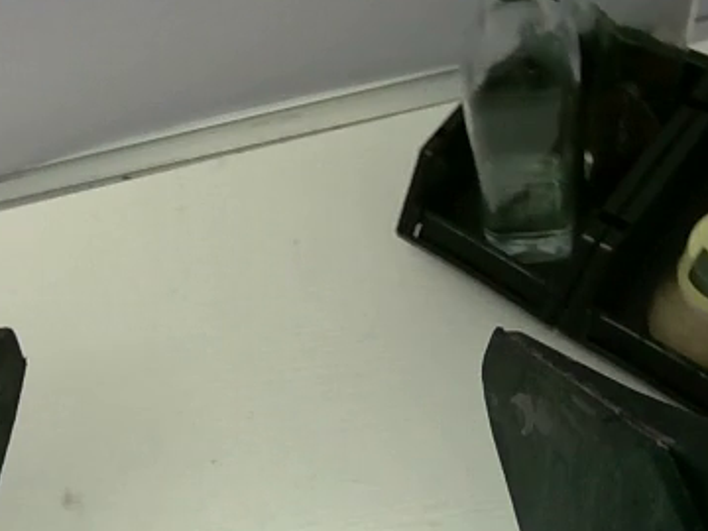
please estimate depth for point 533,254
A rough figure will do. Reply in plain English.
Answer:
Point 533,254 appears at a camera distance of 50 cm.
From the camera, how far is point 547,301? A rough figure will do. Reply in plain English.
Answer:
Along the camera's viewing axis, point 547,301 is 48 cm out.
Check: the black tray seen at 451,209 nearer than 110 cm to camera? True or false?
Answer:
True
